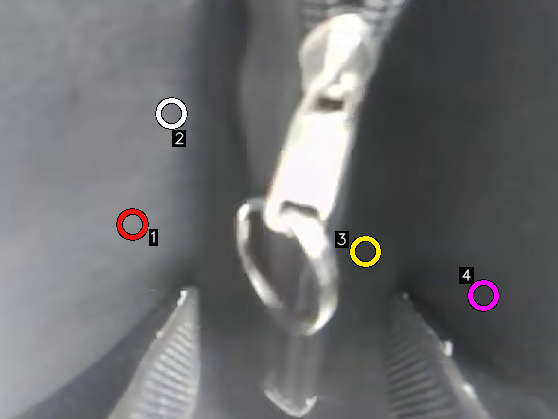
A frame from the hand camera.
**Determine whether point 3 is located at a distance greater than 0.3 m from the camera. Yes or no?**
No.

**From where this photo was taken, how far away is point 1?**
Approximately 0.115 m.

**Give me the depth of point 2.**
Approximately 0.106 m.

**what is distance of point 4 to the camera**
Approximately 0.103 m.

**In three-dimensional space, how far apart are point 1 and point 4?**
Approximately 0.072 m.

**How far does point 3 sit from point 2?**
Approximately 0.049 m.

